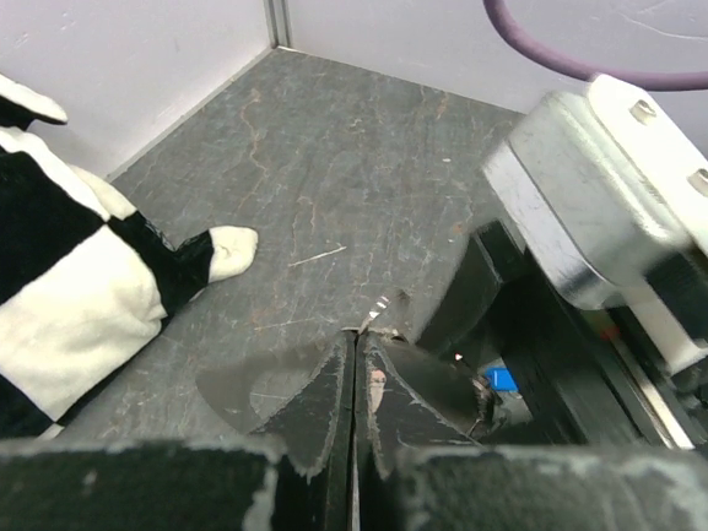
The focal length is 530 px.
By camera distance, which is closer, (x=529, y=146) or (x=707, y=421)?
(x=529, y=146)

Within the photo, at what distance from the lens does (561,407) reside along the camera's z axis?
0.15m

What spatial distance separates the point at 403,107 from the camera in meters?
0.79

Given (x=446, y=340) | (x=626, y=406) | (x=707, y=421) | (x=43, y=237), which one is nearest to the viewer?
(x=626, y=406)

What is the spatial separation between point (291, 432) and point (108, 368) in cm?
45.9

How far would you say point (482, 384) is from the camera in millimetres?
189

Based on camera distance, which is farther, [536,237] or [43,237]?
[43,237]

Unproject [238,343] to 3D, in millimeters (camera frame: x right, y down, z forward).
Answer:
(-117, 80, 539)

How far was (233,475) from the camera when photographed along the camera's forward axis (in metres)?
0.03

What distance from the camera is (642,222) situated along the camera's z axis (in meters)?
0.10

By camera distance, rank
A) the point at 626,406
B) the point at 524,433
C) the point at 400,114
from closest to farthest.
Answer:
the point at 626,406 < the point at 524,433 < the point at 400,114

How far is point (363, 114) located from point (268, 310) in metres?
0.36

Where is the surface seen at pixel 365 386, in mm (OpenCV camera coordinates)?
(2, 23, 101)

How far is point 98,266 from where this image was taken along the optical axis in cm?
45.3

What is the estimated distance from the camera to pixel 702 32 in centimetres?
62.0

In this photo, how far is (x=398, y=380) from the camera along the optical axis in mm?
105

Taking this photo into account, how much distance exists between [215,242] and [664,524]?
587 millimetres

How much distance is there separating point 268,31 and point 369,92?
0.24 metres

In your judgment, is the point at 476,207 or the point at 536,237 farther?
the point at 476,207

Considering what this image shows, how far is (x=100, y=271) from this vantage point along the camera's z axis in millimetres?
454

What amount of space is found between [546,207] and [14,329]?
42.0cm

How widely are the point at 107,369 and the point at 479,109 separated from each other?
59.9cm

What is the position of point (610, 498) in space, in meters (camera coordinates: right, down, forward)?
(0.015, 0.014, 0.031)
